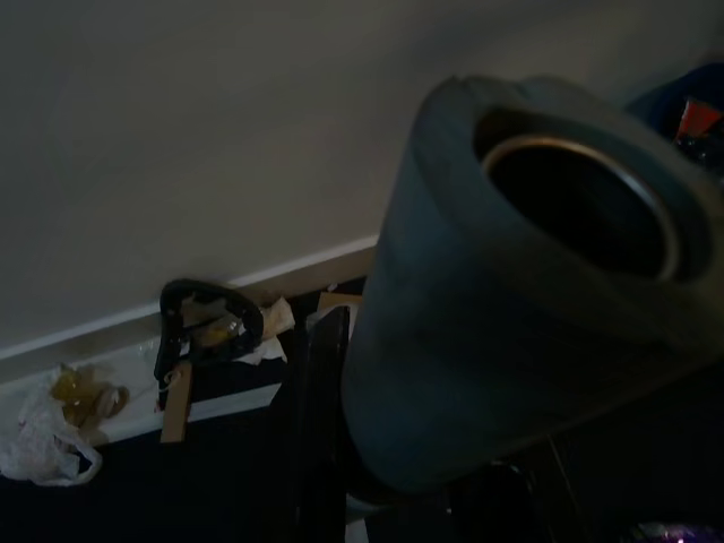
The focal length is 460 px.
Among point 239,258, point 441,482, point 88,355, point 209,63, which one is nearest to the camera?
point 441,482

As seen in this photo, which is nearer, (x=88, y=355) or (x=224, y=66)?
(x=224, y=66)

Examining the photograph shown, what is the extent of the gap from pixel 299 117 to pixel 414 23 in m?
0.13

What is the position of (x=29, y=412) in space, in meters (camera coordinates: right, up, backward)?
(-0.486, -0.206, -0.667)

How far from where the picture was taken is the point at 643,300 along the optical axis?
43mm

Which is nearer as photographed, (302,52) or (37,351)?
(302,52)

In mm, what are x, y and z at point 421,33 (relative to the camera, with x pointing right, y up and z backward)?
(49, 204, -394)

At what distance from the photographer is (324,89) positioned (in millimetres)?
421

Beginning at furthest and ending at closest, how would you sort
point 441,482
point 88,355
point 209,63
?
point 88,355, point 209,63, point 441,482

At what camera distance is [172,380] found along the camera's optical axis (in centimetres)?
68.4

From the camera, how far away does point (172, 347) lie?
26.85 inches

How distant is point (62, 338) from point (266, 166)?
17.63 inches

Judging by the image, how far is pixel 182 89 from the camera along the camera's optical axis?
1.281 ft

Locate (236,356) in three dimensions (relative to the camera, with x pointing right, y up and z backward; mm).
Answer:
(-189, -128, -682)

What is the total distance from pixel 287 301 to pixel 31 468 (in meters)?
0.43

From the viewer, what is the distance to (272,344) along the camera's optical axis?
677 millimetres

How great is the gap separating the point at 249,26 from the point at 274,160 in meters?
0.14

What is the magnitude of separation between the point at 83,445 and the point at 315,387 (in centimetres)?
75.7

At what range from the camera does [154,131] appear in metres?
0.42

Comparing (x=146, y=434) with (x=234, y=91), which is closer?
(x=234, y=91)

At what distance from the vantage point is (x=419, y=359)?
0.179 feet

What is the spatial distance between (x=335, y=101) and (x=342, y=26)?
7.2cm

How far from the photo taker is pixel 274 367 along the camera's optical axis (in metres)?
0.68
